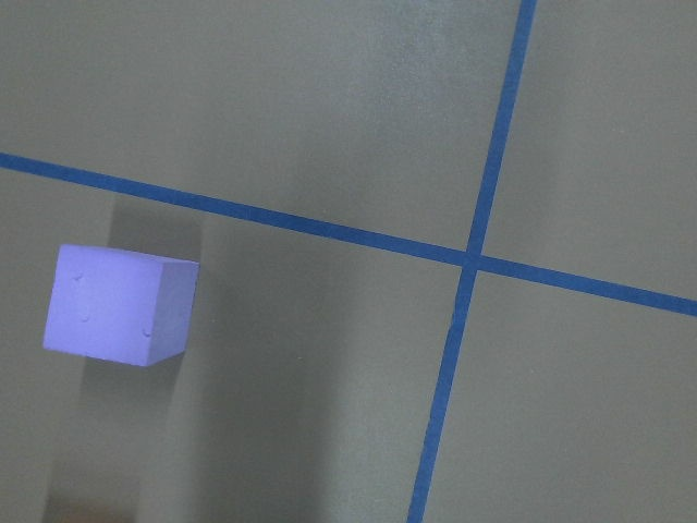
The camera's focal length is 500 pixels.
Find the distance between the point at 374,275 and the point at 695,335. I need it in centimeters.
~21.3 centimeters
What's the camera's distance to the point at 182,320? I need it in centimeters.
Estimated at 32.4 centimeters.
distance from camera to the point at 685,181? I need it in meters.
It's roughly 0.329 meters from the lens.
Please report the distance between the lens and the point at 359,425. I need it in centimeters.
Around 33.5 centimeters.
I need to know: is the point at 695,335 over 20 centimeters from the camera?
Yep.
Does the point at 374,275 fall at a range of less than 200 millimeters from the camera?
Nope.
